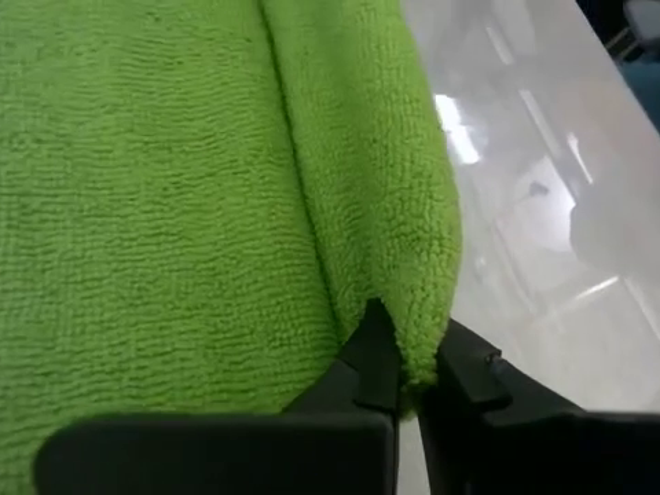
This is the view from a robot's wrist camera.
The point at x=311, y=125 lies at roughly 12.8cm from the camera.
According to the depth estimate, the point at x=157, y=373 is 10.4cm from the camera.
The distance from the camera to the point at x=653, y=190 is 20.9cm.
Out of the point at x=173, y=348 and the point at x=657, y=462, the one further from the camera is the point at x=173, y=348.
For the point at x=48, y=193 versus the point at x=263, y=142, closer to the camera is the point at x=48, y=193.
